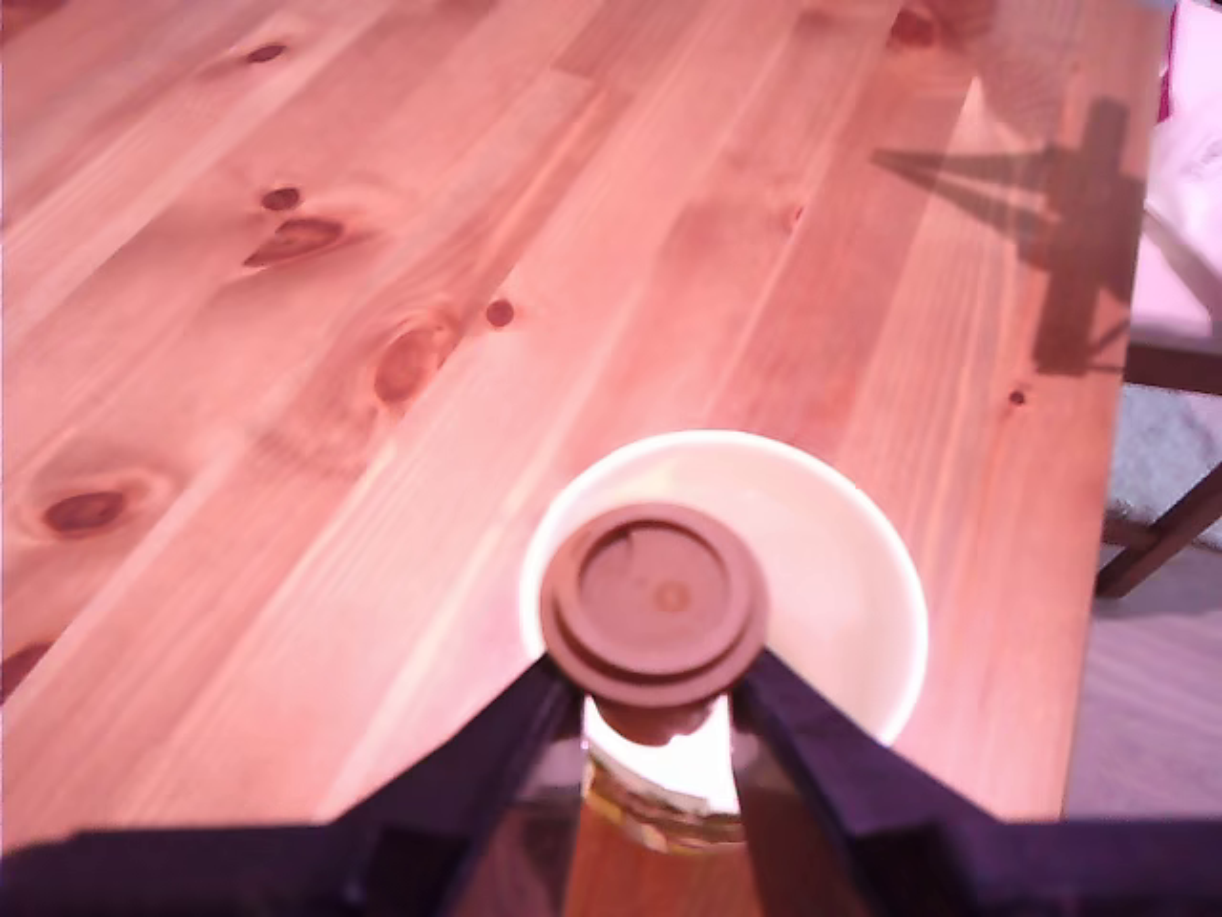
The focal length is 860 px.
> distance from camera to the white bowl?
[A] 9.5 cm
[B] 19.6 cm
[B]
